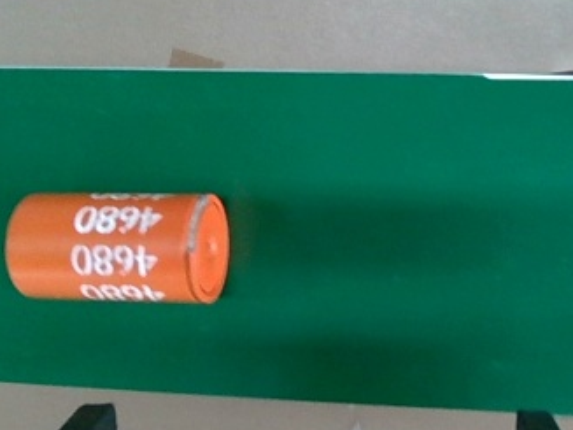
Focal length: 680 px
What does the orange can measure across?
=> about 4.3 cm
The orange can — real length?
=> about 8.9 cm
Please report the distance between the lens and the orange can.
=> about 26.5 cm
